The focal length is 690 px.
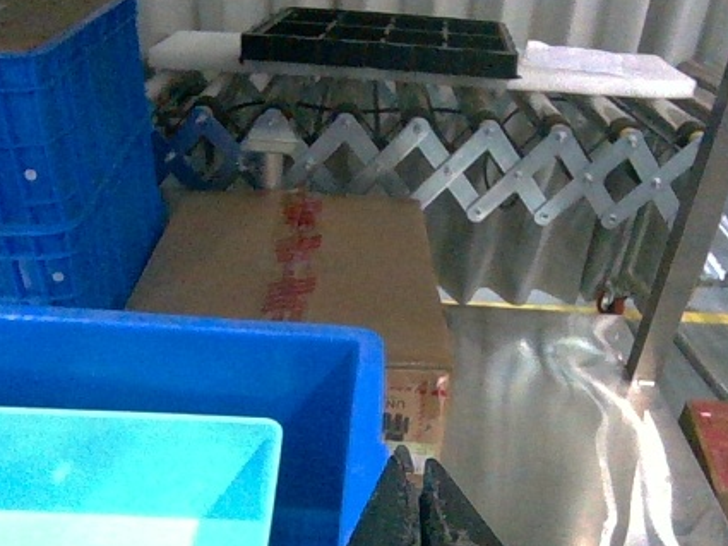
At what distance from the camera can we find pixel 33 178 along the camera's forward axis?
62.2 cm

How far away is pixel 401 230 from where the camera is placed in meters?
0.994

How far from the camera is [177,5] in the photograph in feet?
5.230

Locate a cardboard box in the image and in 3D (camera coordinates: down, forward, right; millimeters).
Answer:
[292,266], at (-8, 892, -95)

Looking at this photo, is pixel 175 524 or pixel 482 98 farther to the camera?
pixel 482 98

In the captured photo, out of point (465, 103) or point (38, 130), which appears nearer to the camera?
point (38, 130)

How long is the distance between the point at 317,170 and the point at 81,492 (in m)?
0.706

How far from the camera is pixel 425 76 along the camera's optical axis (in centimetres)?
116.2

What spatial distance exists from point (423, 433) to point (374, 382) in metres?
0.381

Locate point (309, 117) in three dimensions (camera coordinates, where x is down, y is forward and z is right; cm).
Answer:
(-24.5, 110.4, -8.8)

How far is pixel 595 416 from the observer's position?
0.946 meters

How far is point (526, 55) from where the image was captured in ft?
4.219

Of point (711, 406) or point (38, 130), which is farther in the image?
point (711, 406)

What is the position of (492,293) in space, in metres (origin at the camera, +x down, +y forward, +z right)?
(0.058, 1.868, 0.344)

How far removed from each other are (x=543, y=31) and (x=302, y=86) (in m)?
0.695

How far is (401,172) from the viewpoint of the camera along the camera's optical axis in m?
1.121

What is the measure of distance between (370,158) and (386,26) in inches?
14.15

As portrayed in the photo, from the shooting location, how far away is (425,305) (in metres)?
0.837
